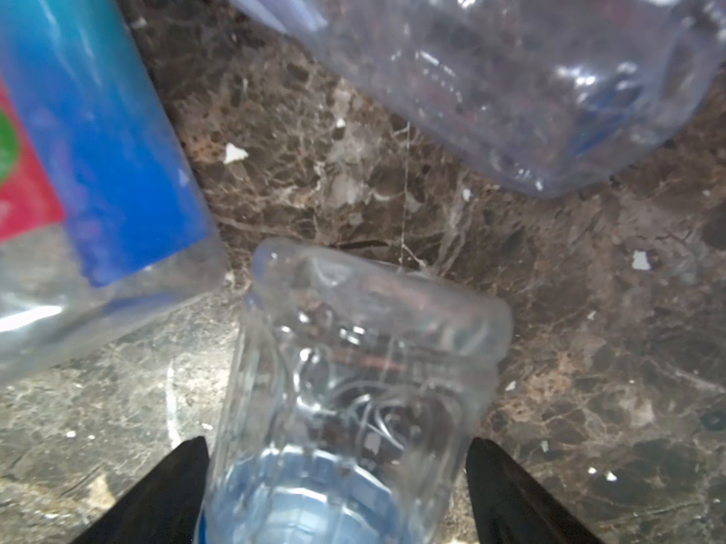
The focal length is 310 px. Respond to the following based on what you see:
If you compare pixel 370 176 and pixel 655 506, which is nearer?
pixel 370 176

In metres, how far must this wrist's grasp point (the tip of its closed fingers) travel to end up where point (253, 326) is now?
0.049

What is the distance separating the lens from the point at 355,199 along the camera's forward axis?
0.109 m

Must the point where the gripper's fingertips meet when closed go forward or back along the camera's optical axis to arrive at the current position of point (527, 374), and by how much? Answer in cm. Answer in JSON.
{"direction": "forward", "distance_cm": 2.8}

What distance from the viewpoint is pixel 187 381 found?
0.111 meters

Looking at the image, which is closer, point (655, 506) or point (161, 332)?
point (161, 332)

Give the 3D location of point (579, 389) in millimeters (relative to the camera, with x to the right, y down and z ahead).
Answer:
(81, 42, 122)

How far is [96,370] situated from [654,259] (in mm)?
211

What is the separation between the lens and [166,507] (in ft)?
0.222

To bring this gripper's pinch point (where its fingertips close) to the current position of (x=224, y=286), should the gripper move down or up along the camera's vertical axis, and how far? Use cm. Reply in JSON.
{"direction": "up", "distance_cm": 4.8}

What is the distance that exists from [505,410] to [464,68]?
110 mm

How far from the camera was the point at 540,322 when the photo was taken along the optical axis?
0.390 ft

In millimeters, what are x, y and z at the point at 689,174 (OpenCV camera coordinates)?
(111, -31, 117)

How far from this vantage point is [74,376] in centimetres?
10.8

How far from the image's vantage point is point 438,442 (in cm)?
11.9

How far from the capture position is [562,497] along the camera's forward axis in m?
0.127

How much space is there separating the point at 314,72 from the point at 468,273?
85 millimetres

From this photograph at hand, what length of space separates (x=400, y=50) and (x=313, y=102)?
0.045 metres

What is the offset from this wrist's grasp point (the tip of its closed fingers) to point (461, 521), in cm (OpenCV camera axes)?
(4.9, 4.1, 3.3)

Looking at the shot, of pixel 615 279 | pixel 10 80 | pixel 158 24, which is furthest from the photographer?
pixel 615 279

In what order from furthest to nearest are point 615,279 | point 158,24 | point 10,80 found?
1. point 615,279
2. point 158,24
3. point 10,80

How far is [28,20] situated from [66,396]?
0.394 ft

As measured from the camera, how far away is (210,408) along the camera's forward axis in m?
0.113

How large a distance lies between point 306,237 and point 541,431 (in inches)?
4.47

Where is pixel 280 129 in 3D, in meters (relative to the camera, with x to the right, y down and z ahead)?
(-0.029, -0.046, 0.105)

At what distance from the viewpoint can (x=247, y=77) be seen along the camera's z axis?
4.04 inches
